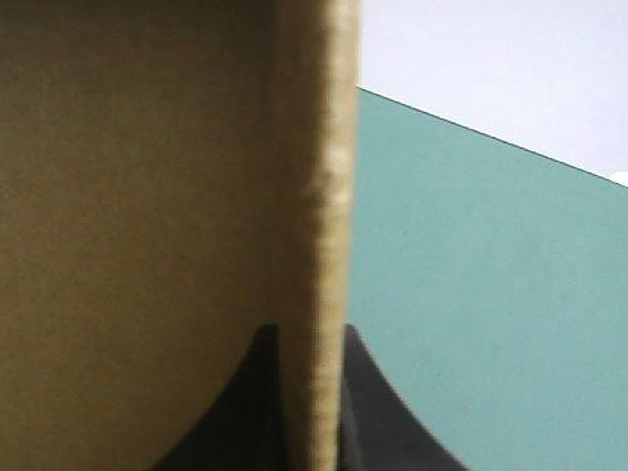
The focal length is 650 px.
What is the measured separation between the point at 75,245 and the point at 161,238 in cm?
2.2

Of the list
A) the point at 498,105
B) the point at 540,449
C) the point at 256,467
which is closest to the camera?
the point at 256,467

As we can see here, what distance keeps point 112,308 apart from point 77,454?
0.042m

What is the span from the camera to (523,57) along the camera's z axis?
69.7 centimetres

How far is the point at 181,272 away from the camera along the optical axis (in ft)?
0.539

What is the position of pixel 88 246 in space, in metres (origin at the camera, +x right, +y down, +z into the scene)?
(-0.057, 0.003, 0.163)

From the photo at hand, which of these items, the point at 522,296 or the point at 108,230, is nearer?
the point at 108,230

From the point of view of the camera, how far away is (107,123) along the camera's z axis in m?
0.153

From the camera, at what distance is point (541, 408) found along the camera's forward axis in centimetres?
52.7

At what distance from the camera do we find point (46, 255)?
16.4cm

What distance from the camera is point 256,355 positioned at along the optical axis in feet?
0.344

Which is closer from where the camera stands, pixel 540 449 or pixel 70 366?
pixel 70 366

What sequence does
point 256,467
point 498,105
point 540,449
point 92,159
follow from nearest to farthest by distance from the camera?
point 256,467, point 92,159, point 540,449, point 498,105

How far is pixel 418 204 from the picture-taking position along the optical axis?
0.593 meters

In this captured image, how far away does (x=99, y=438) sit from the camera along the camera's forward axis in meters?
0.176

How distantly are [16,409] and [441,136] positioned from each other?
52.2 cm

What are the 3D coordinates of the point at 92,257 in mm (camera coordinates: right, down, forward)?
(-56, 5, 164)

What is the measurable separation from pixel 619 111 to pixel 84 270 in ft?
2.162

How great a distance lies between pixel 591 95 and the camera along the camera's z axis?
691 millimetres

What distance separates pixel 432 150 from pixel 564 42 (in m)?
0.230

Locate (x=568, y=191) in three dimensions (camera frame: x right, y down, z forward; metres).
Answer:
(0.243, -0.043, 0.630)

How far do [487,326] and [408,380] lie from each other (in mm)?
86

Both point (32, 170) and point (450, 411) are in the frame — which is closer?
point (32, 170)
